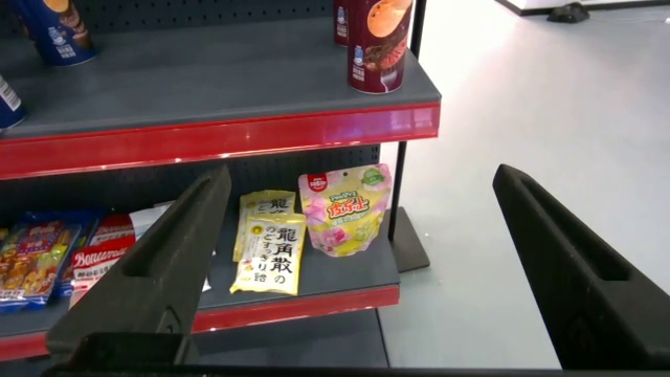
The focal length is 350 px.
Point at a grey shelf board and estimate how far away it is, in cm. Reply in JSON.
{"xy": [243, 71], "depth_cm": 44.5}
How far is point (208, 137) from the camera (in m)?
0.363
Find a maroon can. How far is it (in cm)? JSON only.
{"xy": [380, 17], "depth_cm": 33.4}
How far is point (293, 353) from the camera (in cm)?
97.6
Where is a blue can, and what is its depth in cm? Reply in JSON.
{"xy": [49, 19], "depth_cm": 44.0}
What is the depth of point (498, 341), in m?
1.186
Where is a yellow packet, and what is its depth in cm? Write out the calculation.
Pixel: (268, 266)
Edge pixels: (243, 250), (300, 258)
Size in the image = √((300 − 243)² + (258 − 250)²) = 58 px
True size ≈ 12.1 cm
Depth = focal length × true size / size in the image = 350 × 12.1 / 58 = 73.0 cm
